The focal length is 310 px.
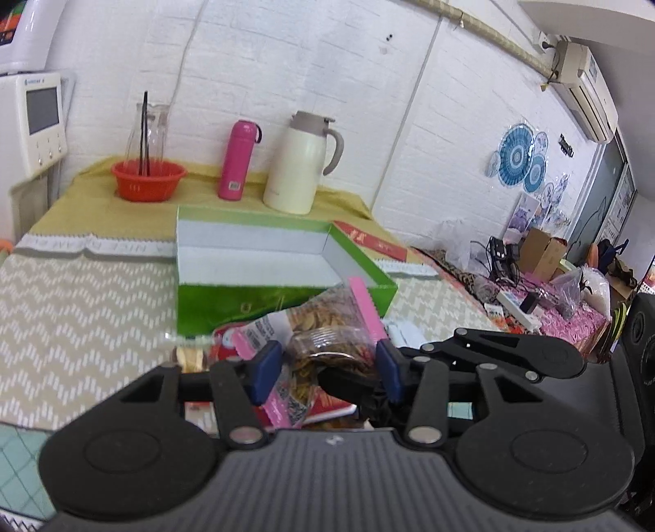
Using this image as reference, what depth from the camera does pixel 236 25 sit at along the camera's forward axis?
53.0 cm

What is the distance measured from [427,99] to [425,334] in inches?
30.79

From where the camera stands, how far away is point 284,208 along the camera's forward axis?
74.4cm

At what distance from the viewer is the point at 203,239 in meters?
0.452

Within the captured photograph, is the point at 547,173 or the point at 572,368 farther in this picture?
the point at 547,173

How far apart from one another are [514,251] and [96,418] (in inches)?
58.97

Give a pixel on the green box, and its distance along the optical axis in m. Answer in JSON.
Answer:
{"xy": [262, 295], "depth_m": 0.307}

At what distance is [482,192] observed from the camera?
3.875ft

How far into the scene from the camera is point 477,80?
2.864ft

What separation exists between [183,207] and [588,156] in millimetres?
2368

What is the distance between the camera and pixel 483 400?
0.074 meters

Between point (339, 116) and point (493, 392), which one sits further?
point (339, 116)

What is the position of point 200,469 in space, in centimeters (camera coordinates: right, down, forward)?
(-2.6, 3.8, 4.5)

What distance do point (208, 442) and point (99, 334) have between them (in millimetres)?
290

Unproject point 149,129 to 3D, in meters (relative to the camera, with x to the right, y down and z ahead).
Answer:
(-0.388, -0.296, 0.492)

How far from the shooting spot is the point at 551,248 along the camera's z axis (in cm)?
134.2

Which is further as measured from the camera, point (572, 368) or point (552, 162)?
point (552, 162)

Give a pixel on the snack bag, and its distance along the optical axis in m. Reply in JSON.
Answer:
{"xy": [327, 327], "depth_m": 0.147}

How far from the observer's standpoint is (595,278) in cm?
140.5
